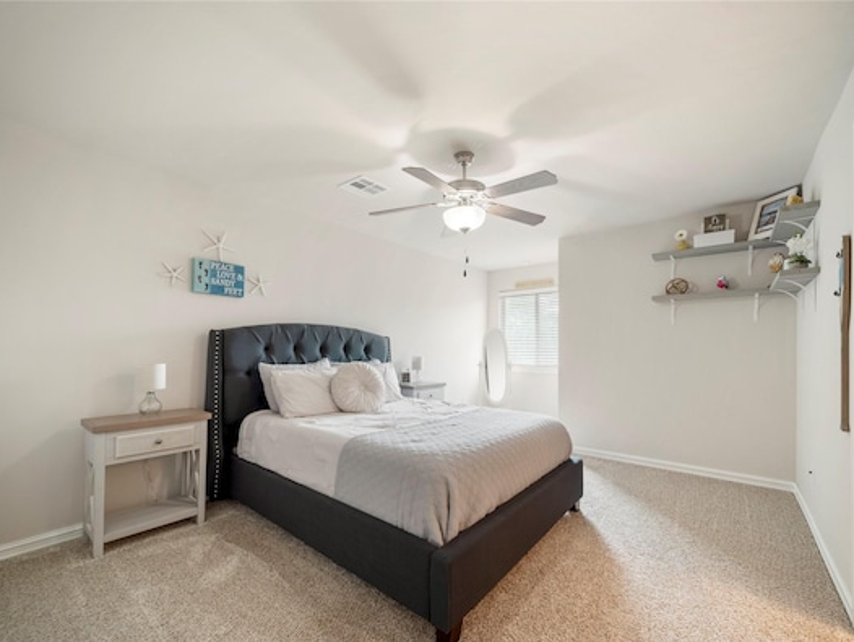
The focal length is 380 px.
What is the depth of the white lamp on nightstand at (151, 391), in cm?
254.5
